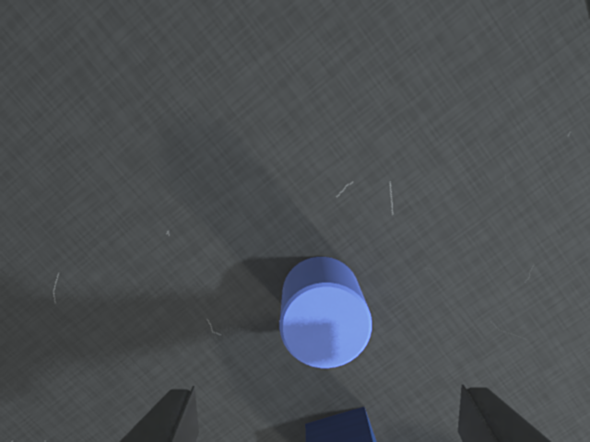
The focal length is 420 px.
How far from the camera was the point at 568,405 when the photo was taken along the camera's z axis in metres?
0.199

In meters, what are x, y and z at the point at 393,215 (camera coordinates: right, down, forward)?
(0.042, -0.003, 0.180)

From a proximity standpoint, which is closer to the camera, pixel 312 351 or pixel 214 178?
pixel 312 351

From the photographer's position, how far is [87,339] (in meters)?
0.193

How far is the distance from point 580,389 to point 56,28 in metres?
0.277

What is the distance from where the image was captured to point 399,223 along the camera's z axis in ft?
0.594

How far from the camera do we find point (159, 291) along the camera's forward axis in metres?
0.188

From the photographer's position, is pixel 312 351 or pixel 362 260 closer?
pixel 312 351

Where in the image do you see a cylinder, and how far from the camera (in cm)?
(324,313), 15.2 cm

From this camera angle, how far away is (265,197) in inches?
7.04

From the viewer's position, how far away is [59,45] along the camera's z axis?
0.167 metres

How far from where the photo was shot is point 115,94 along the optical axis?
170 mm

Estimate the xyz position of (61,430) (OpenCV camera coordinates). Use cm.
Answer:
(-11.2, 10.1, 20.2)

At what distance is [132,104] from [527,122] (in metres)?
0.162

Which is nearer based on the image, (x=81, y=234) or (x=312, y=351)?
(x=312, y=351)

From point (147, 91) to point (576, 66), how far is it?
0.565 ft

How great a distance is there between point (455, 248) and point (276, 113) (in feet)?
0.316

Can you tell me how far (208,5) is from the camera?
16.3 centimetres
